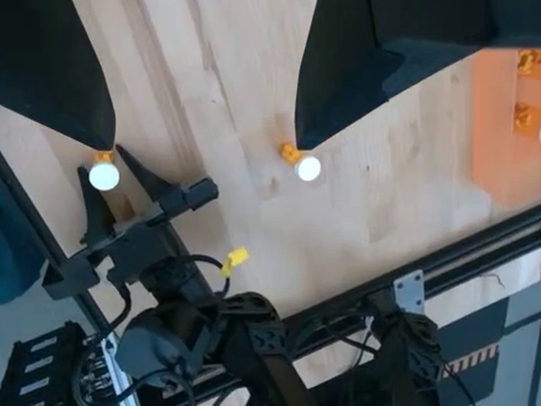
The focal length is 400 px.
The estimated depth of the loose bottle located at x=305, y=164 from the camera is 430 mm.
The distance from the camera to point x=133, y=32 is 369 mm.
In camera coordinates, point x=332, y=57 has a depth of 78 mm.
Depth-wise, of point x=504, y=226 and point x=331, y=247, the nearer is point x=331, y=247.
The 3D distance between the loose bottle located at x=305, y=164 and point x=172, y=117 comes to 149 mm.
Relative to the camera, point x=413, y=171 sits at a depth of 565 mm.
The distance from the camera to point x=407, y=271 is 633 mm.
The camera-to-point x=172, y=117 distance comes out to 418 mm.
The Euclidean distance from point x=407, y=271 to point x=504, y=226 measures 180 mm.
